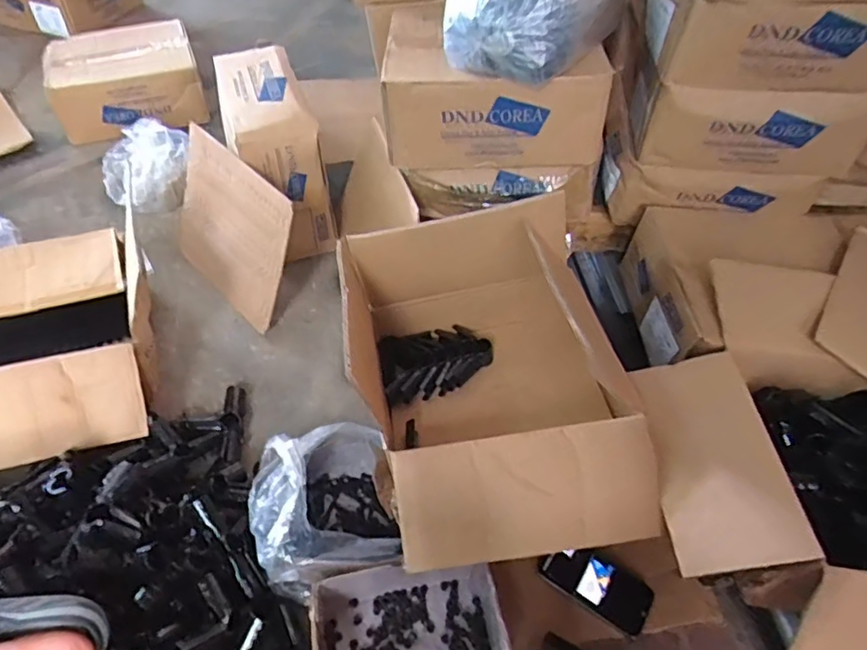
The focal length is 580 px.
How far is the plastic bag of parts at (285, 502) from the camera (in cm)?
74.9
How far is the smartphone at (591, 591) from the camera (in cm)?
75.3
